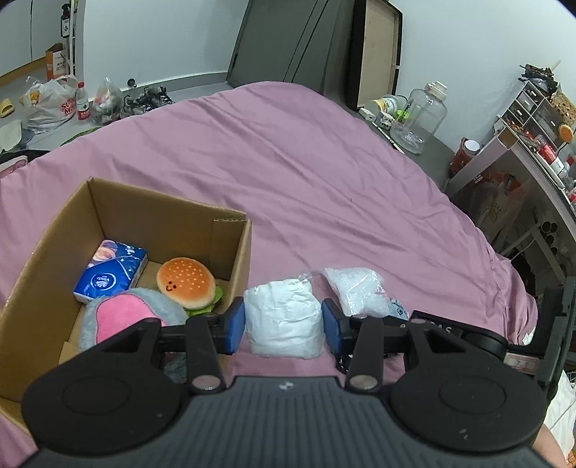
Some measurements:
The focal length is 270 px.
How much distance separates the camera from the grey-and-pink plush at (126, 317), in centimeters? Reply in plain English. The grey-and-pink plush at (126, 317) has a depth from the camera of 14.8 cm.
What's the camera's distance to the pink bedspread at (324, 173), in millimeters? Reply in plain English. Looking through the camera, the pink bedspread at (324, 173) is about 419 mm away.
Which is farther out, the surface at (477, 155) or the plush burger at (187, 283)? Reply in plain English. For the surface at (477, 155) versus the plush burger at (187, 283), the deeper object is the surface at (477, 155).
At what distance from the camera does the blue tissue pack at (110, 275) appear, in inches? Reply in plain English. The blue tissue pack at (110, 275) appears at a camera distance of 8.0 in.
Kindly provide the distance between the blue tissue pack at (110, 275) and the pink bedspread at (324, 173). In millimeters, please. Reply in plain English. In the real scene, the blue tissue pack at (110, 275) and the pink bedspread at (324, 173) are separated by 339 mm, point to point.
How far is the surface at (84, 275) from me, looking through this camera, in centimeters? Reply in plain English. Measured from the camera, the surface at (84, 275) is 19.5 cm away.
